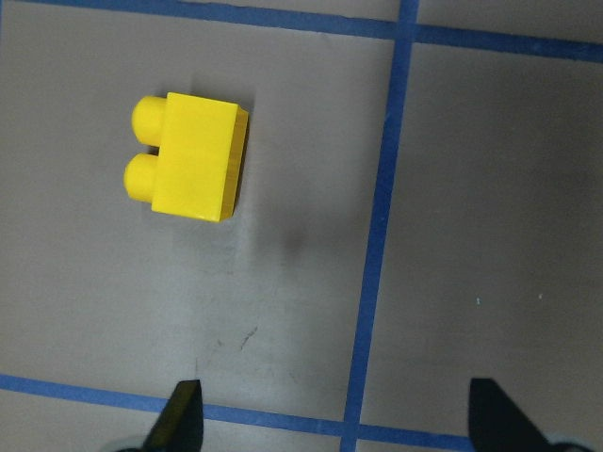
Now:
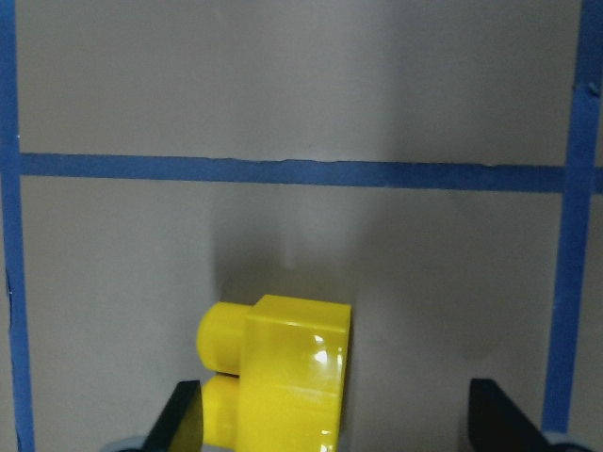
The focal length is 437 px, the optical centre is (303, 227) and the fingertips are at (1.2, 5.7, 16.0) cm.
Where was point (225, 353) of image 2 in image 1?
[150, 129]
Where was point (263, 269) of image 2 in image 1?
[186, 79]
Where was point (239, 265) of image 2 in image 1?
[168, 76]
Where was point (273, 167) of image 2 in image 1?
[200, 7]
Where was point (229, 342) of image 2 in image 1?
[154, 122]
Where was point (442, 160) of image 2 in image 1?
[318, 11]
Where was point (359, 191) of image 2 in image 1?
[260, 29]
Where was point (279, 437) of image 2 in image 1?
[183, 184]
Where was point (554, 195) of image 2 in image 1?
[389, 41]
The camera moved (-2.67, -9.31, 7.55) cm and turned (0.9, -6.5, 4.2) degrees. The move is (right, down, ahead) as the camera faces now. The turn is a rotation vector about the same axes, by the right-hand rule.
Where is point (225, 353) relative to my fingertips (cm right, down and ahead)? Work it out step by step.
Same point in image 1: (150, 129)
Lens distortion: small
With the camera's turn undone = (150, 129) rotated by (-0.9, 6.5, -4.2) degrees = (198, 149)
Shift in y = 149 - 353 = -204 px
Pixels from centre = 149 - 227 = -78 px
Depth = (focal length * move down - pixels from centre * move ahead) / shift = (437 * (-9.31) - (-78) * 7.55) / (-204) = (-4068.47 - (-588.9)) / (-204) = -3479.57 / (-204) = 17.1 cm
Right of the camera = (x - centre x) * depth / focal length = (225 - 303) * 17.1 / 437 = -3.1 cm
Down from the camera = (y - centre y) * depth / focal length = (353 - 227) * 17.1 / 437 = 4.9 cm
Offset = (right, down, depth) - fingertips = (-3.1, 4.9, 17.1) - (1.2, 5.7, 16.0) = (-4.3, -0.8, 1.1) cm
Is that point where the fingertips would close? maybe
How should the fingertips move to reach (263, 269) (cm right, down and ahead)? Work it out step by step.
Same point in image 1: (186, 79)
Lens distortion: small
With the camera's turn undone = (186, 79) rotated by (-0.9, 6.5, -4.2) degrees = (228, 97)
Shift in y = 97 - 269 = -172 px
Pixels from centre = 97 - 227 = -130 px
Depth = (focal length * move down - pixels from centre * move ahead) / shift = (437 * (-9.31) - (-130) * 7.55) / (-172) = (-4068.47 - (-981.5)) / (-172) = -3086.97 / (-172) = 17.9 cm
Right of the camera = (x - centre x) * depth / focal length = (263 - 303) * 17.9 / 437 = -1.6 cm
Down from the camera = (y - centre y) * depth / focal length = (269 - 227) * 17.9 / 437 = 1.7 cm
Offset = (right, down, depth) - fingertips = (-1.6, 1.7, 17.9) - (1.2, 5.7, 16.0) = (-2.8, -4.0, 1.9) cm
Is that point where the fingertips would close? no
